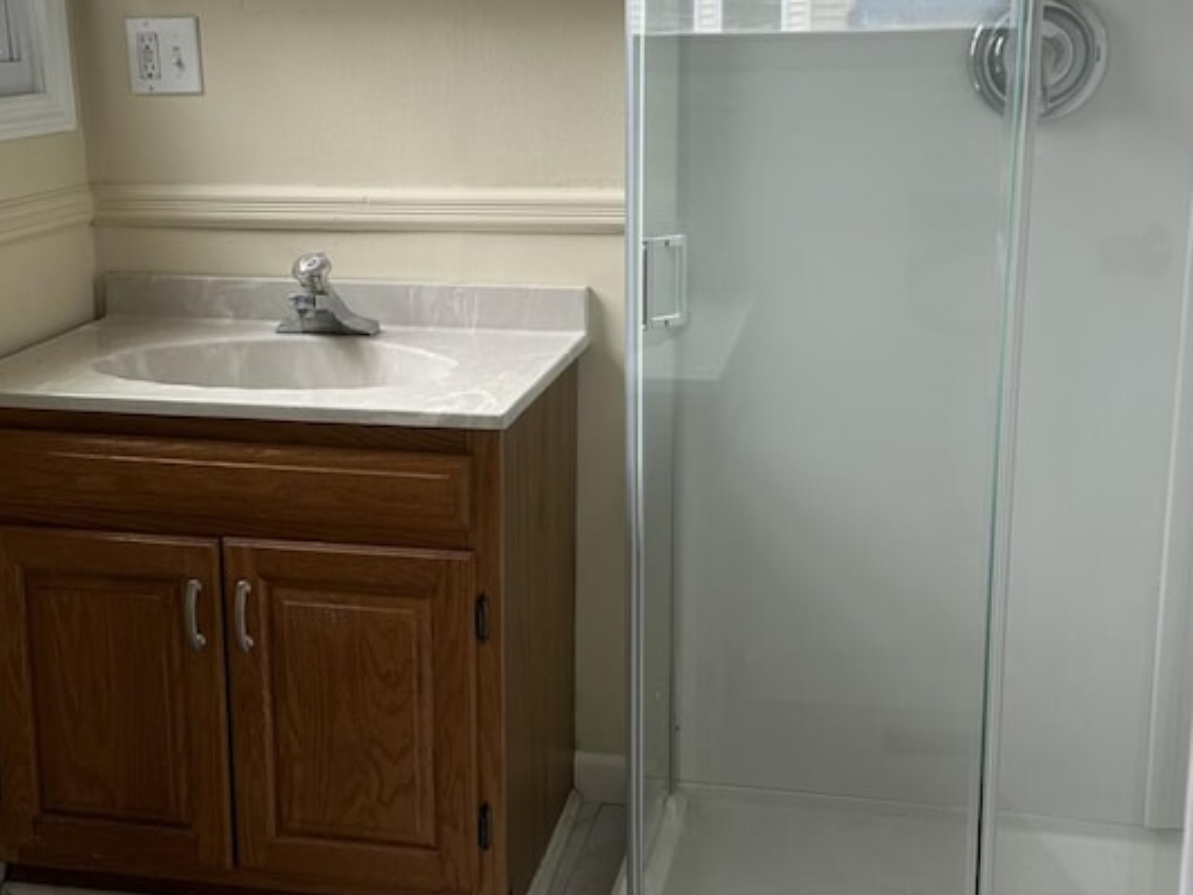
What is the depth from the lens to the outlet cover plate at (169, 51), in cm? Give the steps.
Edge pixels: (164, 16), (164, 97)
Real span parallel to the image plane ≈ 12.6 cm
Apparent span = 97 - 16 = 81 px
Focal length ≈ 1840 px
Distance from the camera = focal length · real span / apparent span = 1840 · 12.6 / 81 = 286.2 cm
